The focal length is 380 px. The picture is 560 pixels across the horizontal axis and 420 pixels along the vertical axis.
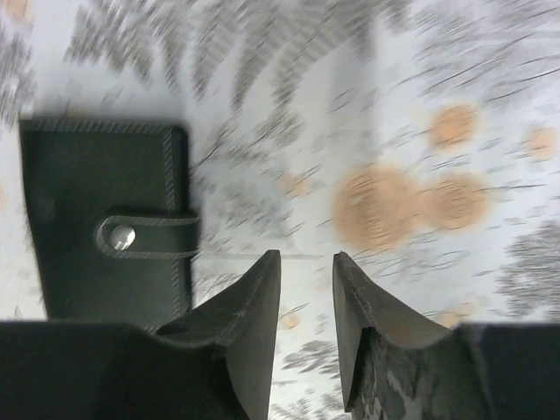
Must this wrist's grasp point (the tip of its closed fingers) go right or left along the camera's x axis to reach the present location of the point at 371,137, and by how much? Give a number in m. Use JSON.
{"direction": "right", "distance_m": 0.035}

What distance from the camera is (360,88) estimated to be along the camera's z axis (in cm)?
17.9

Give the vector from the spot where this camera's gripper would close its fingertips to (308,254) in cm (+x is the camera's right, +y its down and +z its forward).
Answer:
(0.5, 0.3, 5.2)

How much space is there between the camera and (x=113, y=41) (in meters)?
0.181

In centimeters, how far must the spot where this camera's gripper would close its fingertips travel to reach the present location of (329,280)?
6.1

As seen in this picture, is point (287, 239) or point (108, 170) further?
point (287, 239)

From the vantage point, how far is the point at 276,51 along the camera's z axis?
0.581ft

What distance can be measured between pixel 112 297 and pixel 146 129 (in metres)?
0.084

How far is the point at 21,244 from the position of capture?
0.210 m

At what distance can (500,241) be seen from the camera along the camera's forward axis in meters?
0.193

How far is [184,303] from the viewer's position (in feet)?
0.647

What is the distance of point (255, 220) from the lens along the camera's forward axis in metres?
0.198

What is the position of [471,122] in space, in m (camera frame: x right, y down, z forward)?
(0.094, -0.043, 0.179)

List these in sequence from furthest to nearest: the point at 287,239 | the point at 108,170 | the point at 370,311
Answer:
the point at 287,239
the point at 108,170
the point at 370,311

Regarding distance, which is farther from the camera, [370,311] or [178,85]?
[178,85]

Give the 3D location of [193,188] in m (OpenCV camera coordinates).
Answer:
(-0.043, -0.011, 0.196)

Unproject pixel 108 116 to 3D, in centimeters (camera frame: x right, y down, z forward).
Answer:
(-8.2, -4.5, 19.0)

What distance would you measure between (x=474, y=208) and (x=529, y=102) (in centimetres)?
5.7

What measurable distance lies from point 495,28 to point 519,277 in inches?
5.07

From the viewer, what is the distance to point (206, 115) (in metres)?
0.187

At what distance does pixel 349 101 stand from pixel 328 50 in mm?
25

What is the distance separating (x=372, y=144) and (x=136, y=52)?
120 mm

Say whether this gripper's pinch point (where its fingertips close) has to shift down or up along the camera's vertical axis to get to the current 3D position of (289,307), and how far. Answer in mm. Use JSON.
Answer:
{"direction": "down", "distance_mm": 34}

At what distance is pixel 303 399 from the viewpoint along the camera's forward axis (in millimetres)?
224

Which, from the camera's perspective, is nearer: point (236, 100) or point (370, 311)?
point (370, 311)

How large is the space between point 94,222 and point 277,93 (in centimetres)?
10.5

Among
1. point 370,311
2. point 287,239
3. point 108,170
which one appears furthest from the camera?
point 287,239
